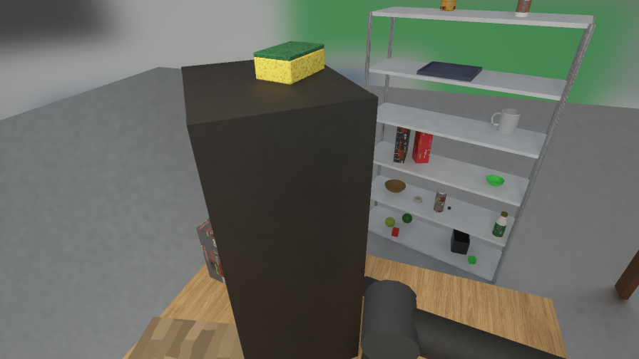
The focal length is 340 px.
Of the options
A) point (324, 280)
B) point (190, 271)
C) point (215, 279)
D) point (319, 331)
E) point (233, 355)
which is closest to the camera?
point (324, 280)

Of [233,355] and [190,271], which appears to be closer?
[233,355]

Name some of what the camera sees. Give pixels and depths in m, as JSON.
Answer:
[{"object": "sponge", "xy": [289, 62], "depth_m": 0.459}]

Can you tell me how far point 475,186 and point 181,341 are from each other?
144.7cm

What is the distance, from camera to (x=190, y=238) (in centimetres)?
215.1

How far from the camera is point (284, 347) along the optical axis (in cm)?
62.5

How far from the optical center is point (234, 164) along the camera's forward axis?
402 millimetres

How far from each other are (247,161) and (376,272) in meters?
0.656

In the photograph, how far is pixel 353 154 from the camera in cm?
45.7

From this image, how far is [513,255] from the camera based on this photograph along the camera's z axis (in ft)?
6.480

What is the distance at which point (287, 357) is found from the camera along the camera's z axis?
64.6 cm

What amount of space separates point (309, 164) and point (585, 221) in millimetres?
2526

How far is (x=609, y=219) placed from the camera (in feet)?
7.341

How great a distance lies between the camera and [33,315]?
5.538 ft

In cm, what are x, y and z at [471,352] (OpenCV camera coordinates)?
(15.8, 18.1, 34.9)

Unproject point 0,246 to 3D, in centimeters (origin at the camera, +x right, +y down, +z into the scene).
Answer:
(-201.3, 42.5, 211.5)

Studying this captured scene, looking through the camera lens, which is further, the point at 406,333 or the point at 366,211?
the point at 366,211

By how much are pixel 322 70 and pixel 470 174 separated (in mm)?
1459
